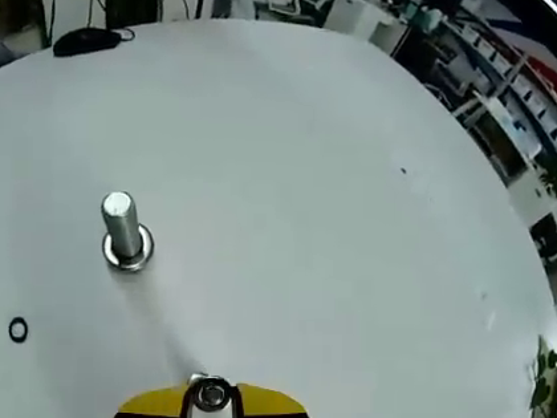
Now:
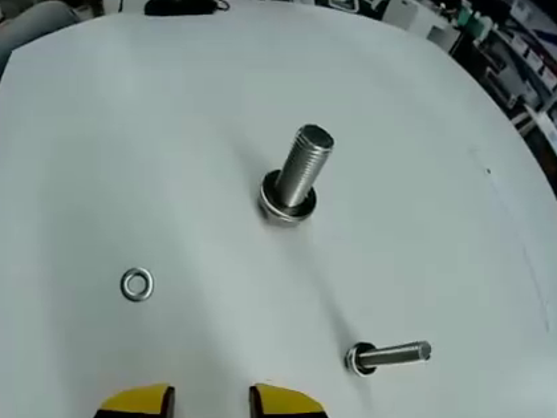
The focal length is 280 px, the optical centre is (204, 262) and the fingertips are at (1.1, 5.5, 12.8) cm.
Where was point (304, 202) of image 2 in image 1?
[138, 252]
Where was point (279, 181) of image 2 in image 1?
[111, 239]
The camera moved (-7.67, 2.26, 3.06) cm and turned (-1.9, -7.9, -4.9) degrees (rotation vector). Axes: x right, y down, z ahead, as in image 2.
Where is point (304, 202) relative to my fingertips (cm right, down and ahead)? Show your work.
In image 1: (138, 252)
Lens distortion: small
With the camera's turn undone = (138, 252) rotated by (1.9, 7.9, 4.9) degrees = (179, 239)
Parallax in x = 179 - 304 = -125 px
Pixels from centre = 179 - 204 = -25 px
Depth = (focal length × move right - pixels from centre × move ahead) / parallax = (280 × (-7.67) - (-25) × 3.06) / (-125) = (-2147.6 - (-76.5)) / (-125) = -2071.1 / (-125) = 16.6 cm
Right of the camera ≈ 6.3 cm
Down from the camera ≈ -3.8 cm
From the fingertips = (right, down, depth) - fingertips = (6.3, -3.8, 16.6) - (1.1, 5.5, 12.8) = (5.2, -9.3, 3.8) cm
Would closing now pinch that exact spot? no
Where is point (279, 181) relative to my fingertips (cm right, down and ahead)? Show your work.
In image 1: (111, 239)
Lens distortion: small
With the camera's turn undone = (111, 239) rotated by (1.9, 7.9, 4.9) degrees = (155, 225)
Parallax in x = 155 - 279 = -124 px
Pixels from centre = 155 - 204 = -49 px
Depth = (focal length × move right - pixels from centre × move ahead) / parallax = (280 × (-7.67) - (-49) × 3.06) / (-124) = (-2147.6 - (-149.94)) / (-124) = -1997.66 / (-124) = 16.1 cm
Right of the camera ≈ 4.5 cm
Down from the camera ≈ -4.9 cm
From the fingertips = (right, down, depth) - fingertips = (4.5, -4.9, 16.1) - (1.1, 5.5, 12.8) = (3.4, -10.4, 3.3) cm
Would closing now pinch that exact spot? no
